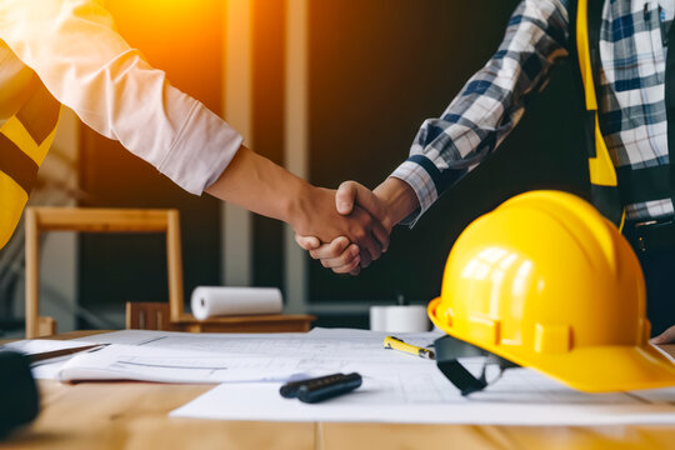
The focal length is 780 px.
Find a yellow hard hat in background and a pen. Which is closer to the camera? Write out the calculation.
Yellow hard hat in background: pixel (551, 294), depth: about 83.1 cm
Pen: pixel (408, 348), depth: about 108.8 cm
Depths: 83.1 < 108.8
Answer: yellow hard hat in background
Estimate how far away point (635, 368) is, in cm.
81.5
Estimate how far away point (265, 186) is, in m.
1.45
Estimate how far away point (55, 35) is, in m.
1.29
